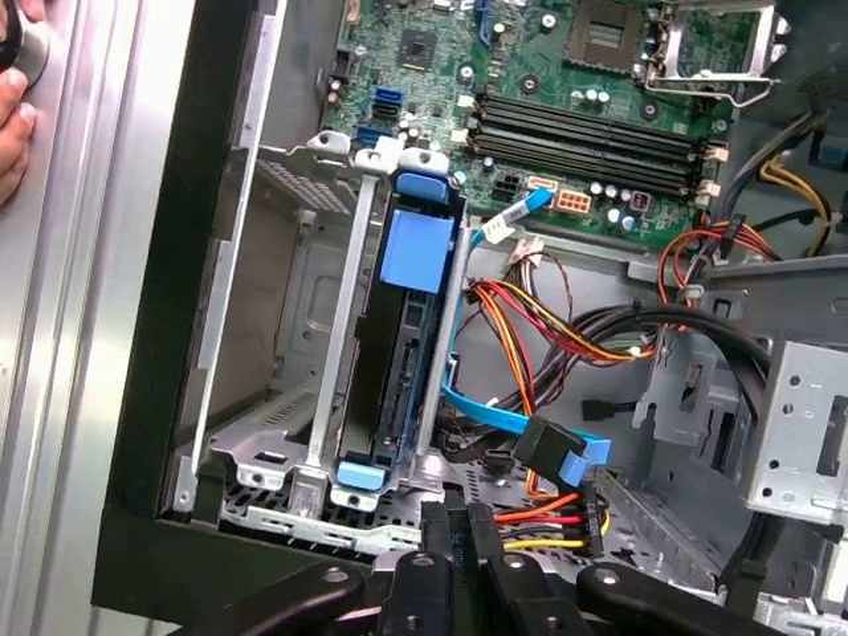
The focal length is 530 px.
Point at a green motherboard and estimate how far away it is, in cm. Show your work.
Pixel: (437, 52)
Opposite edges: (337, 64), (723, 139)
Apparent size = sqrt((723 - 337)^2 + (139 - 64)^2) = 393 px
Physical size ≈ 23.8 cm
Distance = focal length * physical size / apparent size = 530 * 23.8 / 393 = 32.1 cm
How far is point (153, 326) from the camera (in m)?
0.171
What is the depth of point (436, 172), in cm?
18.2
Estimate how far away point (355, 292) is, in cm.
19.2
